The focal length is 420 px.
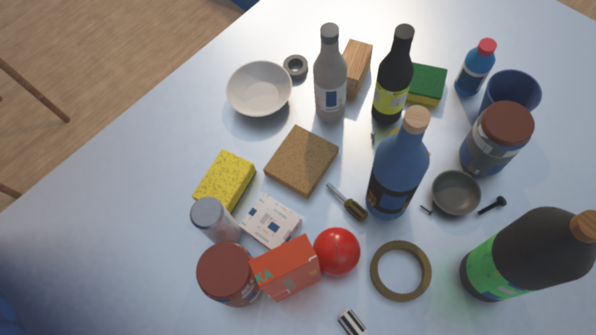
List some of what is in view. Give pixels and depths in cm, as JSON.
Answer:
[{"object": "bolt", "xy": [499, 201], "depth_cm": 72.7}, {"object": "bottle", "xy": [399, 167], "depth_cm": 55.4}, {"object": "box", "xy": [301, 161], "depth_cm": 76.9}]

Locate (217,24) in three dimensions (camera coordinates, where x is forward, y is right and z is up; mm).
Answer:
(2027, -394, 699)

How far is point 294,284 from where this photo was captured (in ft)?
2.048

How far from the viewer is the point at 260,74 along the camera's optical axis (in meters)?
0.871

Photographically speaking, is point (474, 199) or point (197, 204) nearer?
point (197, 204)

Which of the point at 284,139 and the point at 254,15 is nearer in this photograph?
the point at 284,139

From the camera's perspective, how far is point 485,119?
2.163 ft

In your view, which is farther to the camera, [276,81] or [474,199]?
[276,81]

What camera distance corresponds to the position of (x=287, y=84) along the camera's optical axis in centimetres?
84.4

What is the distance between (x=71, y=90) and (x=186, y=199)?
148.5cm

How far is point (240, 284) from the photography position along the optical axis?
0.597 metres

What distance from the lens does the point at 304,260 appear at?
533 mm

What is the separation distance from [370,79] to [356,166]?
20.0 cm

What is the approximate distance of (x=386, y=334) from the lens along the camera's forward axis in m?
0.668

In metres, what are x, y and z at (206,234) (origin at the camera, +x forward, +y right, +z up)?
(0.658, -0.145, -0.107)

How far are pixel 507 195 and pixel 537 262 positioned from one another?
0.307 m

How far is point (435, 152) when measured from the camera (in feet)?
2.580

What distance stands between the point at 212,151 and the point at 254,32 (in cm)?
30.2
